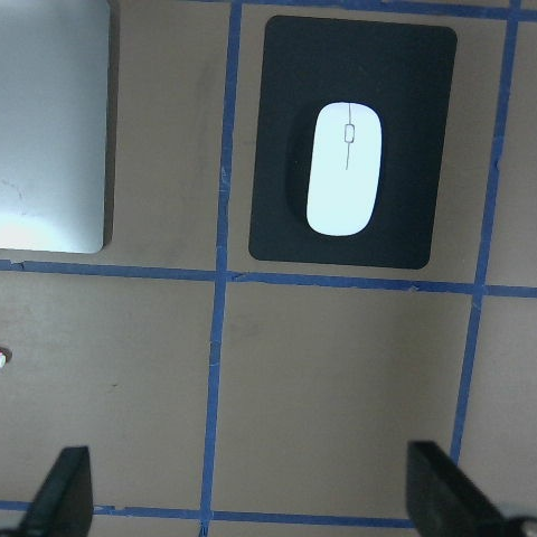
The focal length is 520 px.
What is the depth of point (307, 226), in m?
0.469
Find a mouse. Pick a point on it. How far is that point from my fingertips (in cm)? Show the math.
Where the fingertips would meet: pixel (245, 455), depth: about 16.0 cm
Mouse: pixel (347, 131), depth: about 43.6 cm
Ahead = object depth - fingertip depth = 43.6 - 16.0 = 27.6 cm
Right of the fingertips: about 10.6 cm
Down from the fingertips: about -17.2 cm
Total distance = sqrt(ahead^2 + right^2 + down^2) = sqrt(27.6^2 + 10.6^2 + (-17.2)^2) = 34.2 cm
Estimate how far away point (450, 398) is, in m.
0.496
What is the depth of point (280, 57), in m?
0.444
